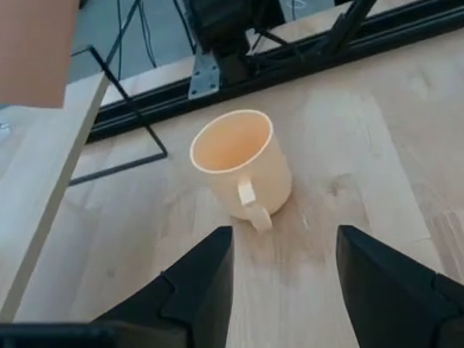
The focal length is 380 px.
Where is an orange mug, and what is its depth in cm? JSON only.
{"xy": [237, 153], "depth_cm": 42.0}
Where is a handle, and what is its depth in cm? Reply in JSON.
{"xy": [257, 212], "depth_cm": 34.6}
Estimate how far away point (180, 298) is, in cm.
6.5
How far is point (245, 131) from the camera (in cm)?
40.6
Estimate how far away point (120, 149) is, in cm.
60.5
